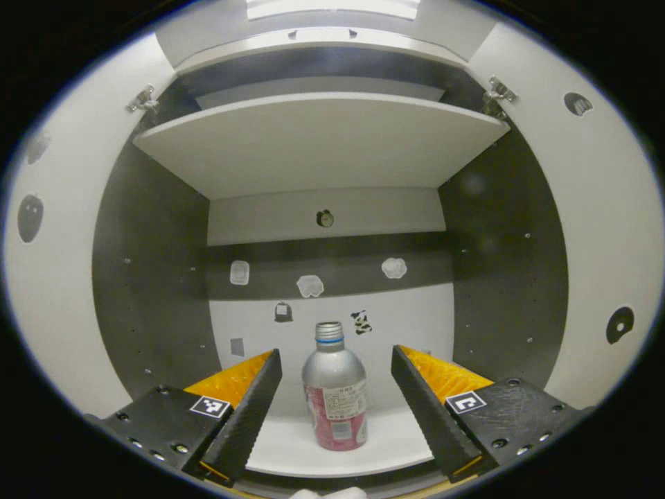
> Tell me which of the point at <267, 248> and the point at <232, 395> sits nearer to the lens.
The point at <232, 395>
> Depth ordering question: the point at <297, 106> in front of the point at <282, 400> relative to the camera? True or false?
True
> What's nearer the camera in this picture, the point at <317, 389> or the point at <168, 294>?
The point at <317, 389>
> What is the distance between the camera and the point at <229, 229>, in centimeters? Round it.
~38 cm
